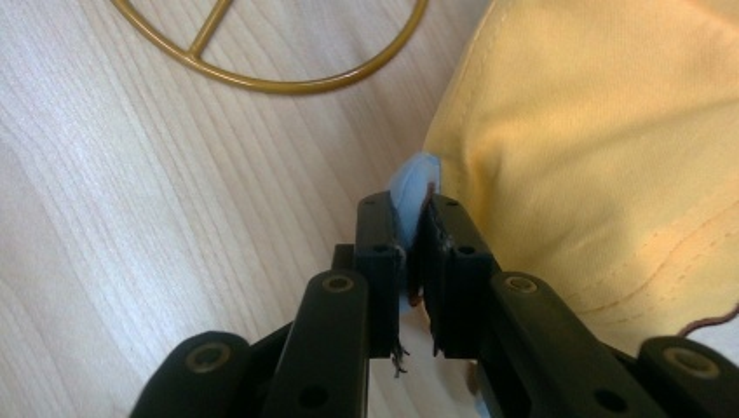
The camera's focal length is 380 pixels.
From where the picture was taken, point (366,309) is about 66 millimeters away.
Going straight from point (366,309) to point (37,58) covers 172 millimeters.
Of point (37,58) and point (257,370), the one farther from the camera is point (37,58).
Along the camera's viewing axis, point (131,105) is 157 millimeters out.
In this image, the depth of point (150,33) is roughly 157 millimeters.
The Euclidean distance from point (131,105) to point (150,33) measures 31 millimeters.
Seen from the camera, point (131,162) lies at a depth of 156 millimeters.
Point (166,260) is at a depth of 159 millimeters.
